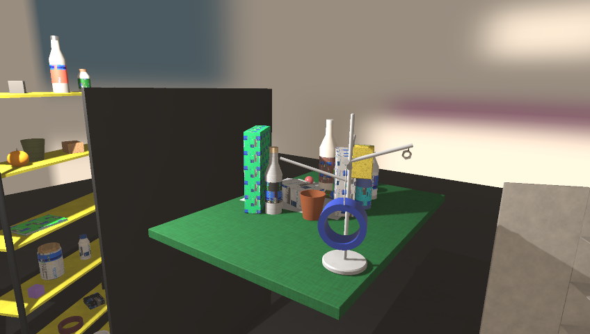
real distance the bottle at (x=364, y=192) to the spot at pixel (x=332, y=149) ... 0.25 meters
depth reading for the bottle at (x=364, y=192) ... 1.25 meters
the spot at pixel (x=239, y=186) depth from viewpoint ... 1.79 meters
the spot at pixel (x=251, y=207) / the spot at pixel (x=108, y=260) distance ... 0.58 meters
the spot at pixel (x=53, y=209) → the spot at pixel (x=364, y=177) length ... 1.47 meters
